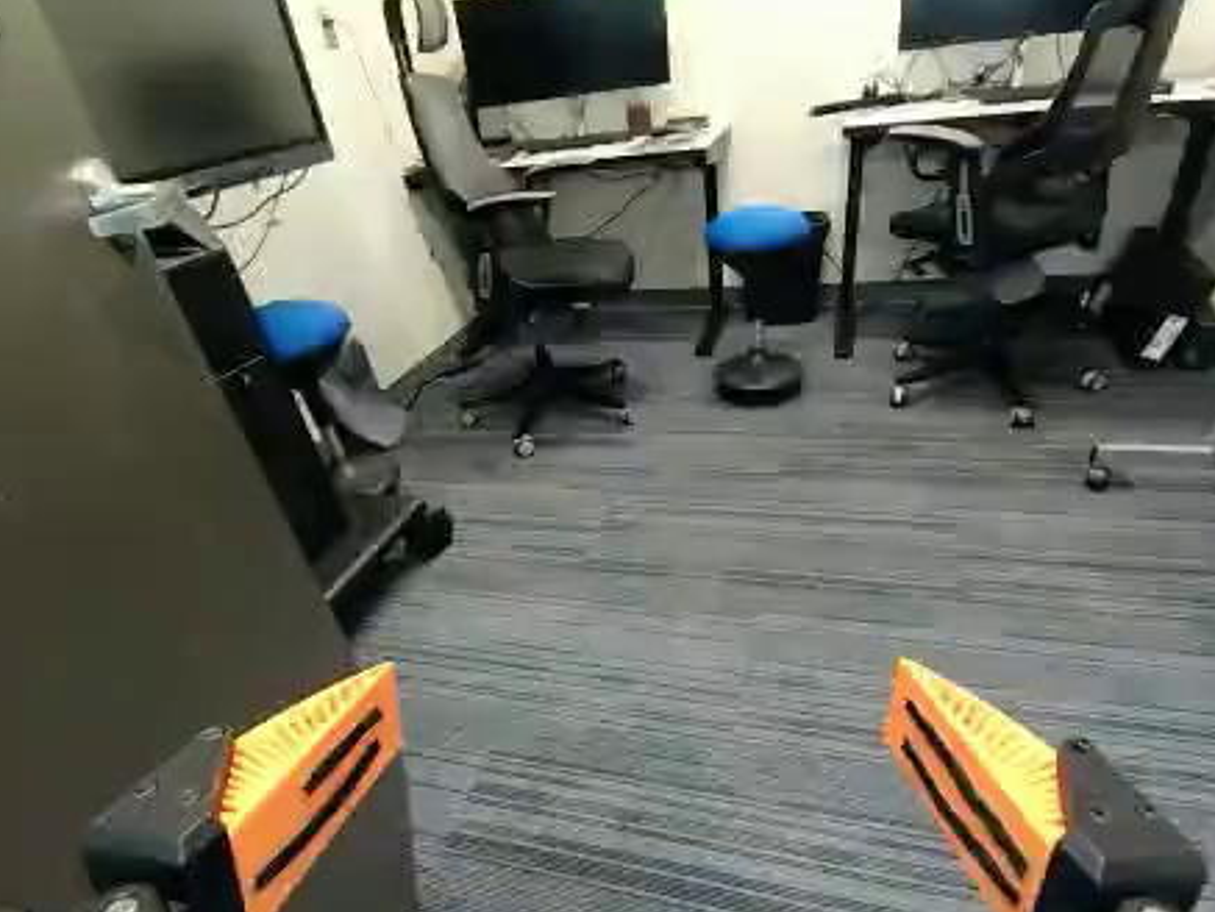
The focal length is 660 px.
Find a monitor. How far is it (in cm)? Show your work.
Position in the image: (590, 34)
Edges: (464, 54), (665, 24)
Size in pixels = sqrt((665 - 464)^2 + (54 - 24)^2) = 203 px
Physical size: about 75.1 cm
Depth = focal length * physical size / size in pixels = 660 * 75.1 / 203 = 244.2 cm
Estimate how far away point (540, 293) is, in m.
1.953
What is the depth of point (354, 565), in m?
1.488
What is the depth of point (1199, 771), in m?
1.061
